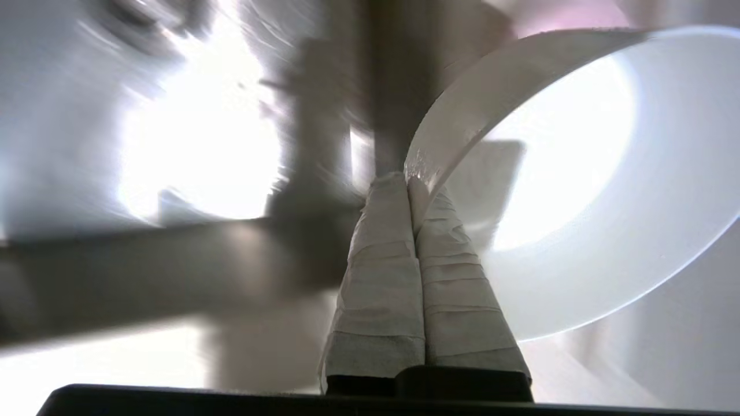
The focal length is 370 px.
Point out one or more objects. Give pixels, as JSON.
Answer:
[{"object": "white bowl", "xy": [584, 190]}]

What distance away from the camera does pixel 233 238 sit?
475 mm

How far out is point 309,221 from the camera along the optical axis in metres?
0.504
